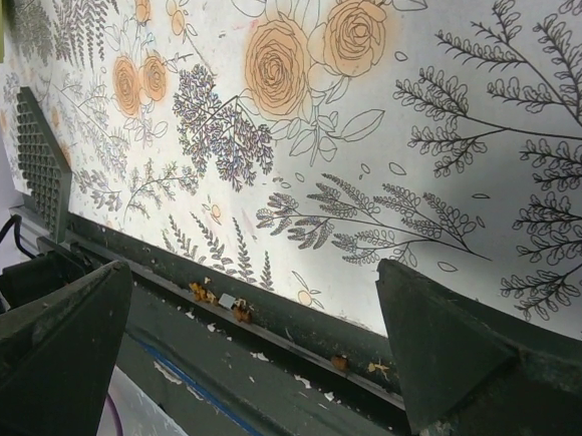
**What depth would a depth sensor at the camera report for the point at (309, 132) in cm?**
17.8

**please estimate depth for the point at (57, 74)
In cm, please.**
37.3

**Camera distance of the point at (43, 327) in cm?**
8.7

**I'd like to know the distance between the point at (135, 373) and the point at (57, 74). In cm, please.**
28.8

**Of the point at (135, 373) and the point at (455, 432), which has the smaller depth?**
point at (455, 432)

